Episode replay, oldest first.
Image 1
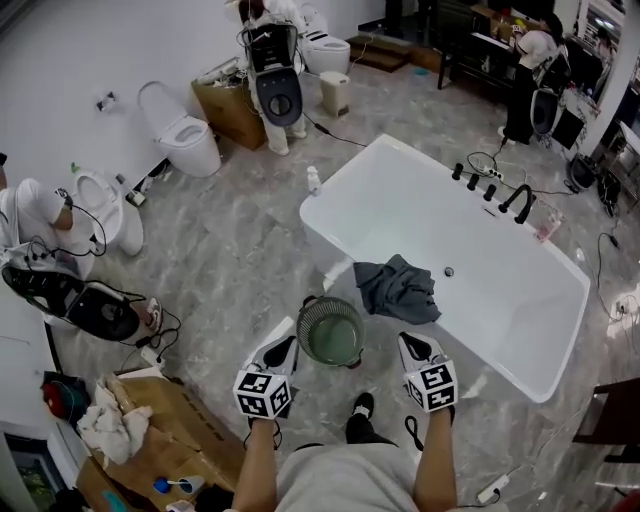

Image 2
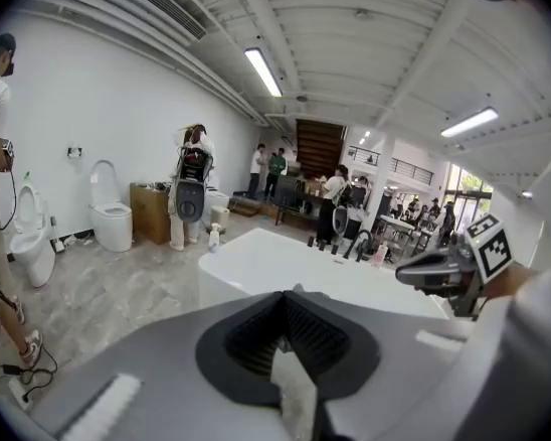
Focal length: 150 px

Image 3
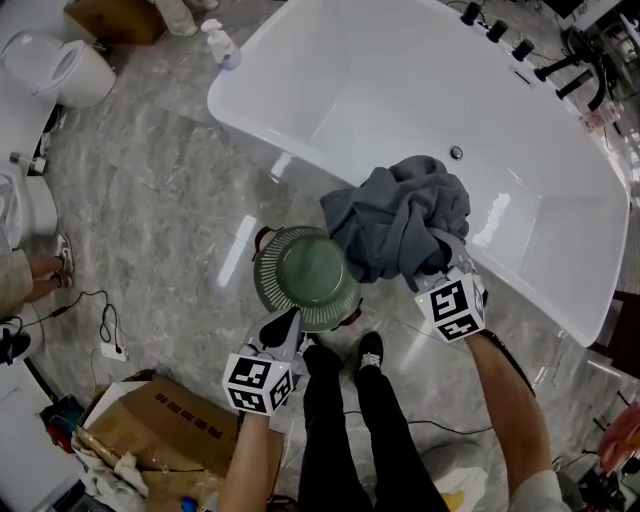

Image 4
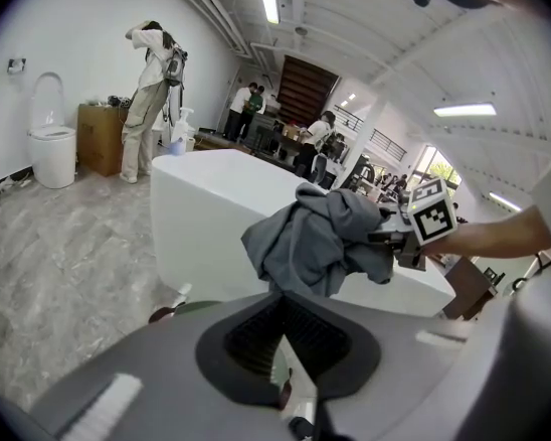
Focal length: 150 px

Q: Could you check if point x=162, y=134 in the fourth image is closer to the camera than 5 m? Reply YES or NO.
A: YES.
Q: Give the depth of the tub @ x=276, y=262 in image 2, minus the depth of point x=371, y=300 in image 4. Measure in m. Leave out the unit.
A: 0.4
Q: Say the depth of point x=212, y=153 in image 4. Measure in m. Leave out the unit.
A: 0.7
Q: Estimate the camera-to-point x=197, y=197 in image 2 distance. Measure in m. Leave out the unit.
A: 1.5
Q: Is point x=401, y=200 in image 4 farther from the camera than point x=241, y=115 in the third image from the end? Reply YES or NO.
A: NO.
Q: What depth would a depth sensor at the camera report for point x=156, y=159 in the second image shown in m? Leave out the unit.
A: 1.9
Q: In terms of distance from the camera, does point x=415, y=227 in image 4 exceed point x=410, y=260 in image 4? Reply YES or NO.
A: NO.
